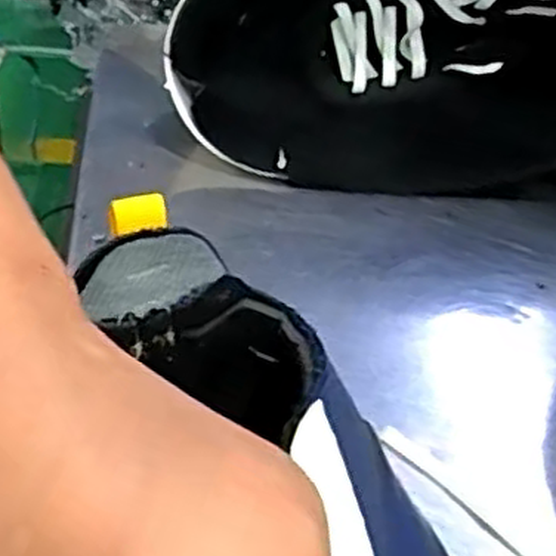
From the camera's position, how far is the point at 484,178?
425 millimetres

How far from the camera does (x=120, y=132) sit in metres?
0.45

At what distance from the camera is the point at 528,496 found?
1.028 feet

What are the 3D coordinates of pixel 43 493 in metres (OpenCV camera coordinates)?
(-0.042, 0.038, 0.157)

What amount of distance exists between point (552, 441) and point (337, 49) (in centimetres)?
22.0

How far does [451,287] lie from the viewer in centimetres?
38.2

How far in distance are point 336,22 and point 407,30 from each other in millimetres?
39

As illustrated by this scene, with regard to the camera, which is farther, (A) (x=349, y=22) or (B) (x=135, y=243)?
(A) (x=349, y=22)

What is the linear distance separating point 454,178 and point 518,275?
64 millimetres

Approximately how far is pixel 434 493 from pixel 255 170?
0.586ft

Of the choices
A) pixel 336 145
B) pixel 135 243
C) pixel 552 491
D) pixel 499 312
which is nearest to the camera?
pixel 135 243

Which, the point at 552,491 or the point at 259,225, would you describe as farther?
the point at 259,225

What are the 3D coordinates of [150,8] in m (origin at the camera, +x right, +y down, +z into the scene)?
(-0.084, -0.178, 0.557)

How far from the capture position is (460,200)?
1.390 feet

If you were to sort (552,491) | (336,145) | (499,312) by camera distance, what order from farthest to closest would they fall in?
(336,145) > (499,312) > (552,491)

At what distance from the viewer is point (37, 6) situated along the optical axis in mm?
578

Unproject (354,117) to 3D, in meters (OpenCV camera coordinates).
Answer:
(0.038, -0.082, 0.436)

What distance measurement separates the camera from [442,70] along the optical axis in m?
0.45

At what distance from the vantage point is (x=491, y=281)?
38.4cm

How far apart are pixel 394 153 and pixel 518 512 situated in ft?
0.62

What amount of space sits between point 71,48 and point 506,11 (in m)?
0.30

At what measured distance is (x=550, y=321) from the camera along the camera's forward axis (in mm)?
374
